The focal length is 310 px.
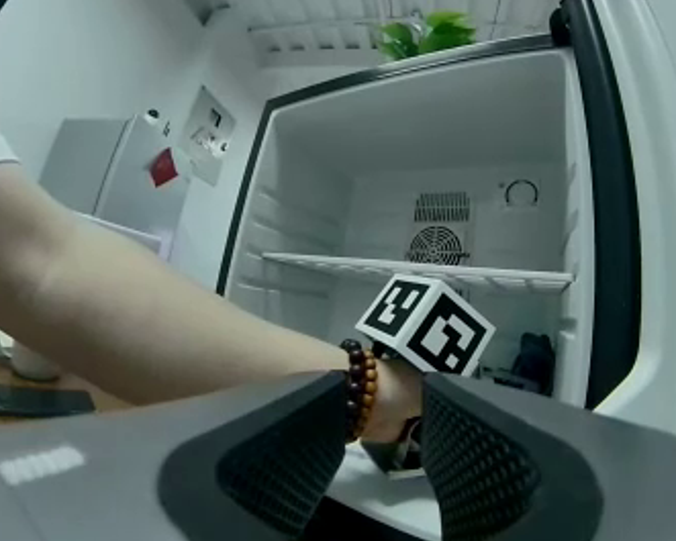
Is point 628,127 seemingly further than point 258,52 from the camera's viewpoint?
No

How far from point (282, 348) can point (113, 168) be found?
1.377 meters

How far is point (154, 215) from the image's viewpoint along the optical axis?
1.413 meters

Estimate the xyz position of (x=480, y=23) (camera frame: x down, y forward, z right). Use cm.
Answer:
(-176.0, 162.8, 99.1)

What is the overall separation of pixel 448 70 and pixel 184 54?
2.407m

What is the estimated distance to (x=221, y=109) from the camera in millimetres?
2219

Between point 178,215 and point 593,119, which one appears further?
point 178,215

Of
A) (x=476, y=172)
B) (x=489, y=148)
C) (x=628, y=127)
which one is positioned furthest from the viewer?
(x=476, y=172)

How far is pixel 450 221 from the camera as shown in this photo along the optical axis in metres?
0.441

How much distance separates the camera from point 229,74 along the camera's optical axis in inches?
86.40

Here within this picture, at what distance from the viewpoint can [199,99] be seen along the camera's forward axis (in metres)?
1.985

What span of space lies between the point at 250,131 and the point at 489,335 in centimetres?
287.7

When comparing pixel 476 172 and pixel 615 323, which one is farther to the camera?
pixel 476 172

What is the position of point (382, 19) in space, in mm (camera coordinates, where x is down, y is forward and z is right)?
(-1811, 1777, 279)

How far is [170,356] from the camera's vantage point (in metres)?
0.182

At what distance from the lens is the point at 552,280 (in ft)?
0.715

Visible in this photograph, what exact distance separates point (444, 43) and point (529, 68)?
0.193 meters

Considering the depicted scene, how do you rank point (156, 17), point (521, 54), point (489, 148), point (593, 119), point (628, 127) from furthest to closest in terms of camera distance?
point (156, 17) > point (489, 148) > point (521, 54) > point (593, 119) > point (628, 127)

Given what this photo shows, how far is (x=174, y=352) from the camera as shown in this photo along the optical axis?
0.598ft

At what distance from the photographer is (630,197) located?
4.42 inches

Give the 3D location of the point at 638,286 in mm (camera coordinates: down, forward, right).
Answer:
(13, 108, 140)

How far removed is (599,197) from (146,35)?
2428mm

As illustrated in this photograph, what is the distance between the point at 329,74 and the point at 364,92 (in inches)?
101.70
